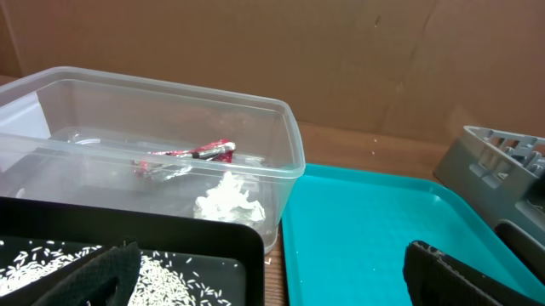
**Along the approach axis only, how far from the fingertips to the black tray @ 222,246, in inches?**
Something like 5.3 inches.

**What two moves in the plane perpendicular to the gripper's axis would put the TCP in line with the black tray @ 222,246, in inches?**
You'd move 2.0 inches to the left and 5.2 inches down.

